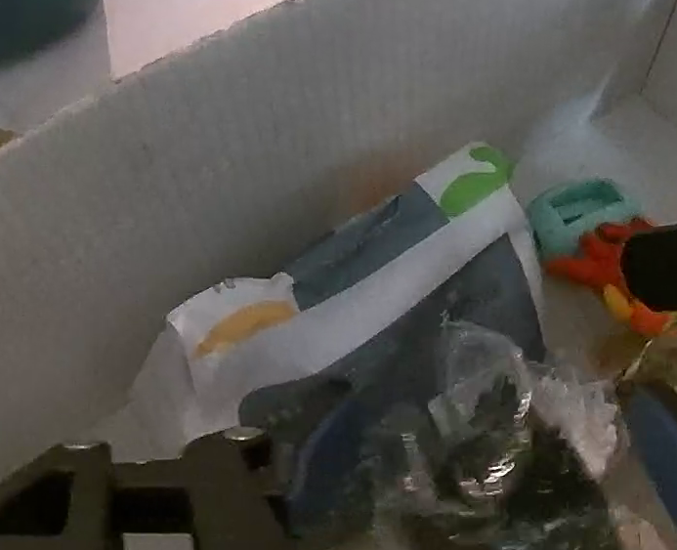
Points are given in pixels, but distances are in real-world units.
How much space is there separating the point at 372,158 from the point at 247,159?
4.2 centimetres

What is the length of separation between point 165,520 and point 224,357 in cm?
5.4

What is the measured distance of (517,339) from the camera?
0.625 feet

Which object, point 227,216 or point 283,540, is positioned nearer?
point 283,540

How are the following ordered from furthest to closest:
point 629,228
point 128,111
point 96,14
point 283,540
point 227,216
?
point 96,14 > point 629,228 > point 227,216 > point 128,111 > point 283,540

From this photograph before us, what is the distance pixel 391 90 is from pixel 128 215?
2.86 inches

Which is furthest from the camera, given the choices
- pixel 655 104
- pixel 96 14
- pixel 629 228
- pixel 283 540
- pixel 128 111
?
pixel 96 14

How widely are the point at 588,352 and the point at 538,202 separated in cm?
5.0

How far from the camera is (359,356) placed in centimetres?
16.5

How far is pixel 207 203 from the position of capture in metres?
0.172

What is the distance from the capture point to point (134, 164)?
0.149 m

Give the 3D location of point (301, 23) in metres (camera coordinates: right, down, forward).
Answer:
(-0.009, -0.052, 0.148)

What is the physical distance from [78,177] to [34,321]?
41 mm

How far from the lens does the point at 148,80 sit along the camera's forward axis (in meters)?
0.136

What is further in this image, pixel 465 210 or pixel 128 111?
pixel 465 210

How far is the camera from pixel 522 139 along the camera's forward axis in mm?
239

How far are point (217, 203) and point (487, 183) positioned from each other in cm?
6.9

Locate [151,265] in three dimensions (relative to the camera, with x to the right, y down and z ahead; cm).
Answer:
(-4.6, -0.2, 17.6)

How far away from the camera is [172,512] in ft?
0.316

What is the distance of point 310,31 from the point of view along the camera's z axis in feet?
0.495

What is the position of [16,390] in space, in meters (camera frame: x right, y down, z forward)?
(-0.085, 0.030, 0.176)

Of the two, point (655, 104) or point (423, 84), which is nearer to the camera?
point (423, 84)

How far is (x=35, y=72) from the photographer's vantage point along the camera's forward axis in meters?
0.287
